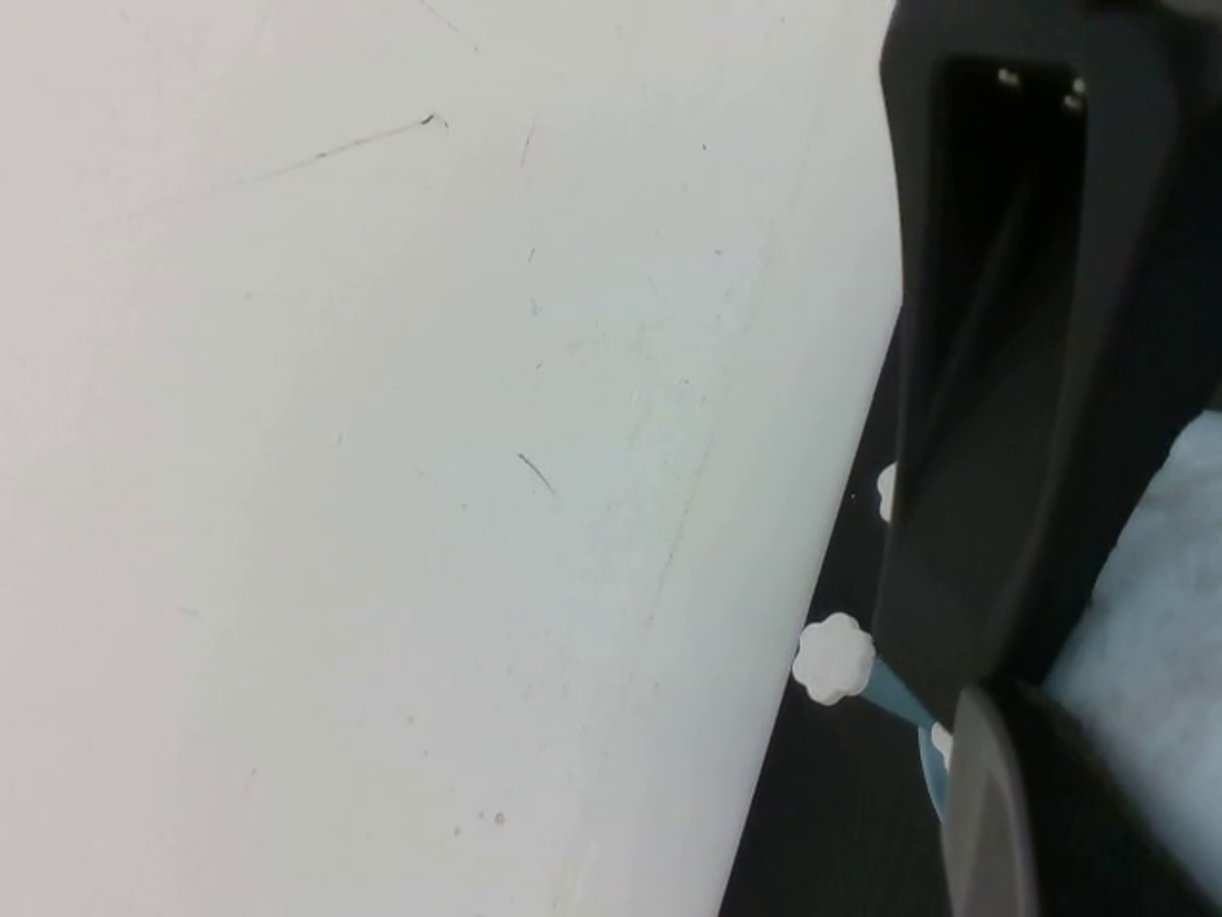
<question>How wide is the white flower cap at pixel (833, 663) where the fingers would close on it in millimetres?</question>
<answer>It's about 29 millimeters across.</answer>
<question>Tell me the distance between the camera and the white flower cap at pixel (833, 663). In millimetres, please.</question>
<answer>That's 404 millimeters.</answer>
